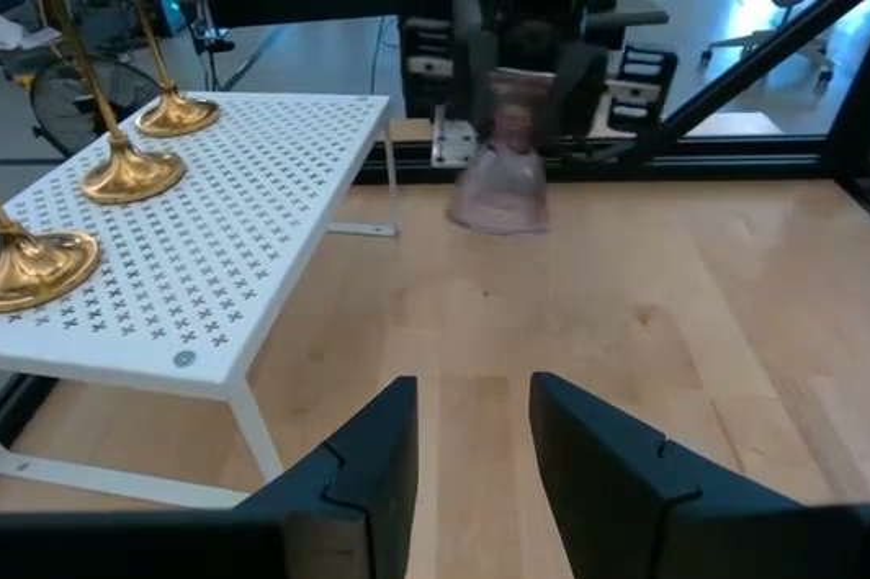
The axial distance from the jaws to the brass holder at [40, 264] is 164 millimetres.
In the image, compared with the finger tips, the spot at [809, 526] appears lower.
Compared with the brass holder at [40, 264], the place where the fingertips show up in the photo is lower.
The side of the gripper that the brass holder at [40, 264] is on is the left.
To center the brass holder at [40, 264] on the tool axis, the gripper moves 207 millimetres to the left and 20 millimetres down.
